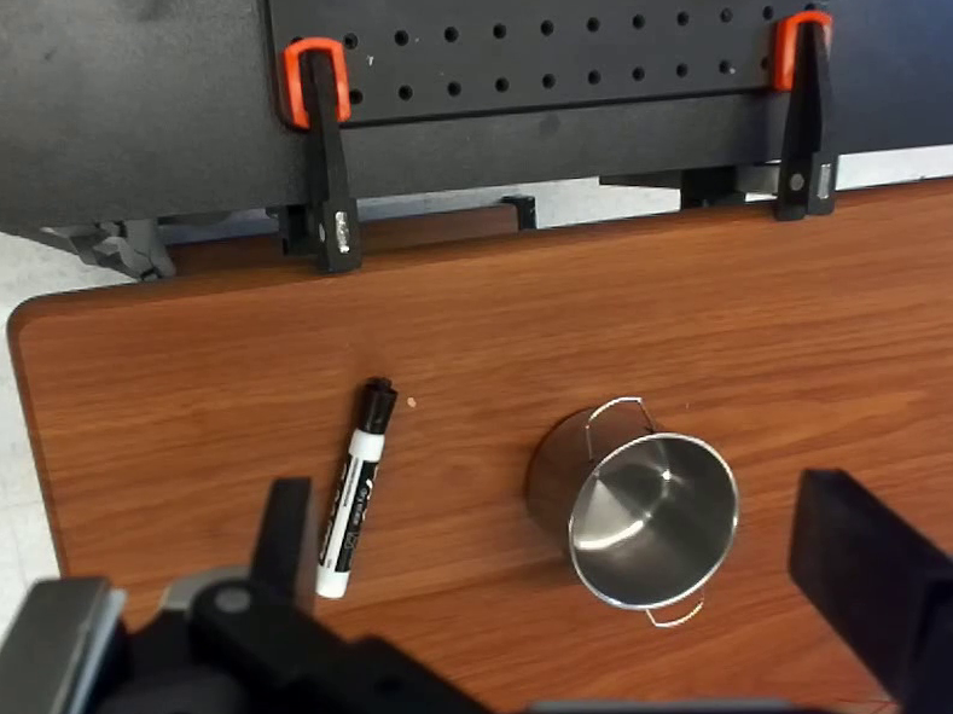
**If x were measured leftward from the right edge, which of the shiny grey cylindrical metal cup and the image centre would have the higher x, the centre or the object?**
the centre

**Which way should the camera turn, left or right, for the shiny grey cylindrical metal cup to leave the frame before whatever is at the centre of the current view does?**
left

